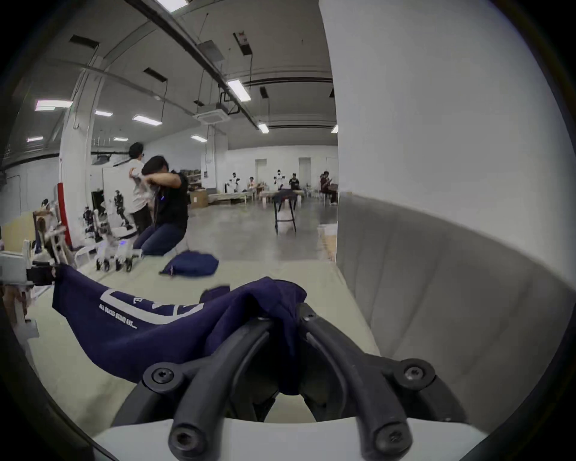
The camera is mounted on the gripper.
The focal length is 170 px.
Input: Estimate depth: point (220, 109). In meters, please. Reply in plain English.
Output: About 4.17 metres.
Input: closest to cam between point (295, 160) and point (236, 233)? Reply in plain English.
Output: Point (236, 233), by the look of it.
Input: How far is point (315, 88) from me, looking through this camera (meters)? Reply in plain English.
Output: 5.92 metres or so.
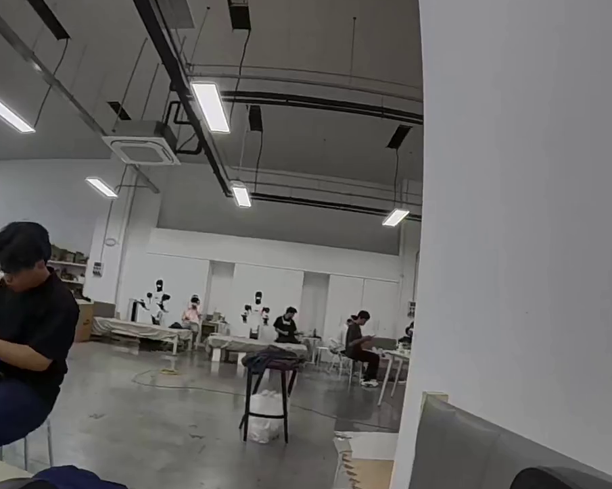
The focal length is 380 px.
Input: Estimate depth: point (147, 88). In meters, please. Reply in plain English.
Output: About 7.20 metres.
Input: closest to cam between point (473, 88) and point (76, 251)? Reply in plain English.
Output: Point (473, 88), by the look of it.
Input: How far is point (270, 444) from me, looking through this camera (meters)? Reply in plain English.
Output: 2.75 metres or so.
